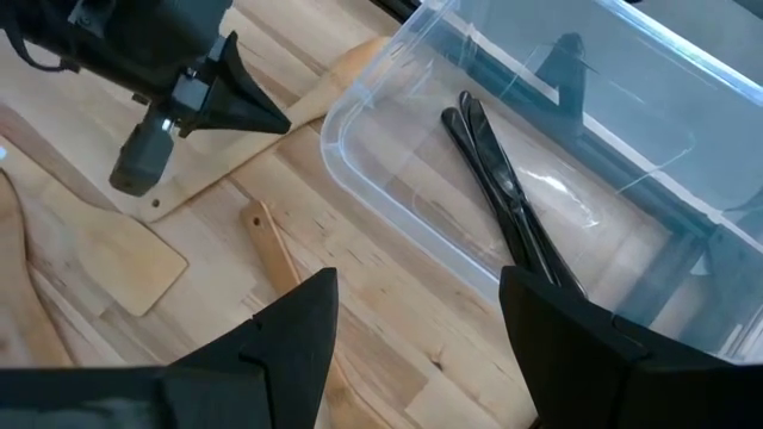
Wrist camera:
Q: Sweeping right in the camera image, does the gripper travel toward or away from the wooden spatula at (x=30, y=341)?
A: Away from.
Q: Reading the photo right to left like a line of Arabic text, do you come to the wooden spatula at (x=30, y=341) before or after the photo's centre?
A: After.
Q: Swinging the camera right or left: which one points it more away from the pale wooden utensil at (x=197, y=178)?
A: Right.
